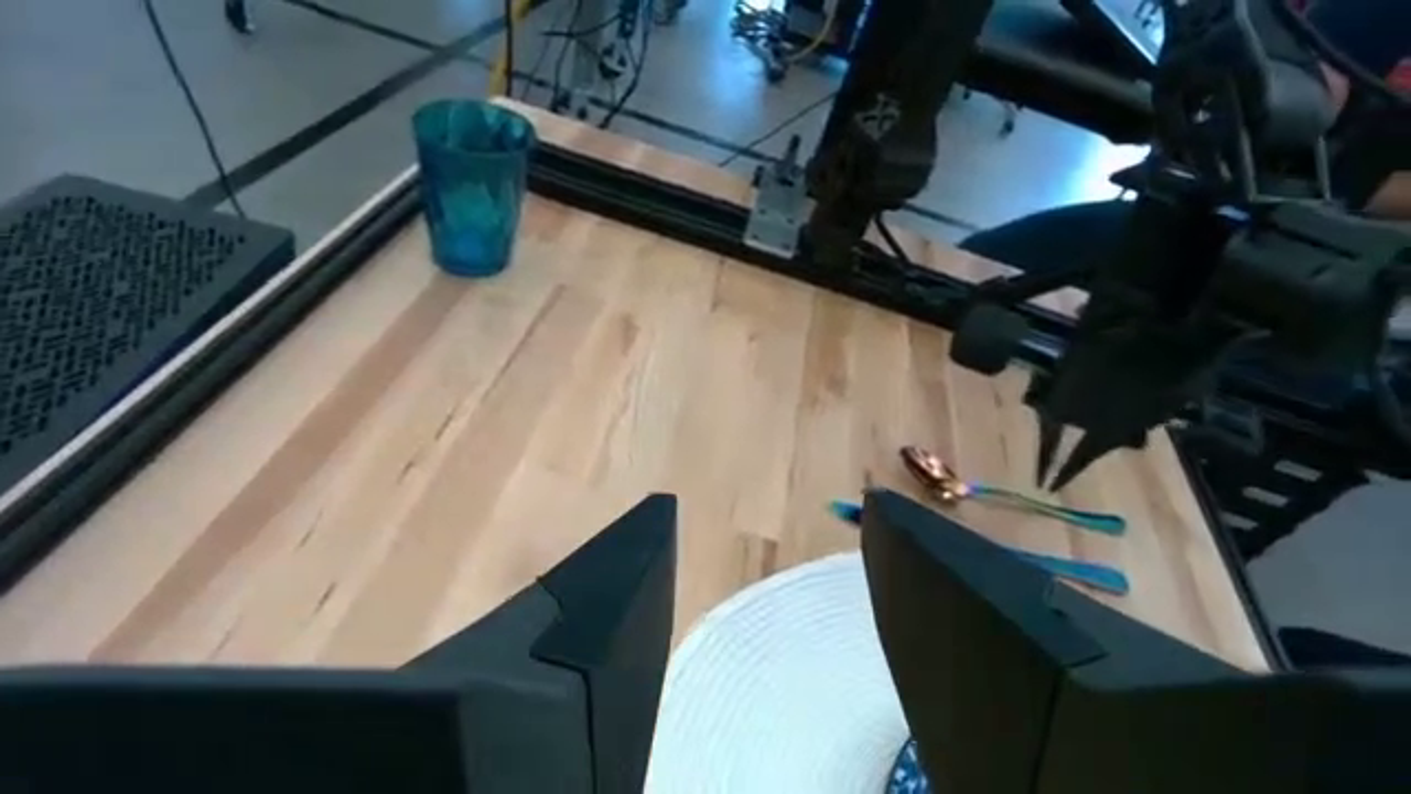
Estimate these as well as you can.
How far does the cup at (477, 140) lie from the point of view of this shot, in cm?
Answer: 56.0 centimeters.
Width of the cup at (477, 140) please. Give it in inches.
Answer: 3.0 inches.
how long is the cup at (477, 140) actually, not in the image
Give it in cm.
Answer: 13.2 centimeters.
